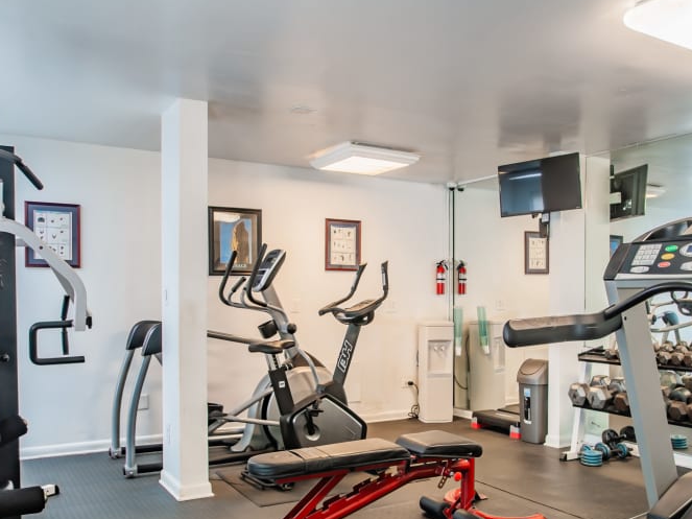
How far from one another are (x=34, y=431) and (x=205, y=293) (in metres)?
2.06

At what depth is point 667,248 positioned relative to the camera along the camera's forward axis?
7.55 ft

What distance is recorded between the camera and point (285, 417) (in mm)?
4247

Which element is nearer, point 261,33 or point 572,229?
point 261,33

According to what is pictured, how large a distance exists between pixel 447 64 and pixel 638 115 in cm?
164

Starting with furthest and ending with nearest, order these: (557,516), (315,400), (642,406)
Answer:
(315,400)
(557,516)
(642,406)

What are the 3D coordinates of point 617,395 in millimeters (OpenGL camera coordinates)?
(2002, -1002, -4481)

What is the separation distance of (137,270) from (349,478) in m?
2.47

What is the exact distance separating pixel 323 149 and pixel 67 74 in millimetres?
2183

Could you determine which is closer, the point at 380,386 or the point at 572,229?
the point at 572,229

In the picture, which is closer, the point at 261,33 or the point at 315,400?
the point at 261,33

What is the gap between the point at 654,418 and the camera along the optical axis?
100 inches

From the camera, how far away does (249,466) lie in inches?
109

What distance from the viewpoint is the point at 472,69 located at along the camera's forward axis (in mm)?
3351

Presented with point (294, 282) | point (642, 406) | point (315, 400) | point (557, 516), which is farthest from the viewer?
point (294, 282)

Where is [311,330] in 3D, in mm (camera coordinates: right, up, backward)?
(-328, -684, -5931)

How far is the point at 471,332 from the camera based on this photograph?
6622mm

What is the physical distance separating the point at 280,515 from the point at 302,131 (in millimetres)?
2635

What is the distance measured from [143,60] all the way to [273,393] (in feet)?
7.79

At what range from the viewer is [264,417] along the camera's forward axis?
4663mm

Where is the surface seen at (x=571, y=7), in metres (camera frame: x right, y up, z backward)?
(0.94, 1.04, -2.60)

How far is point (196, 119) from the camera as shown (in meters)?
3.94

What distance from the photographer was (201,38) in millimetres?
2975
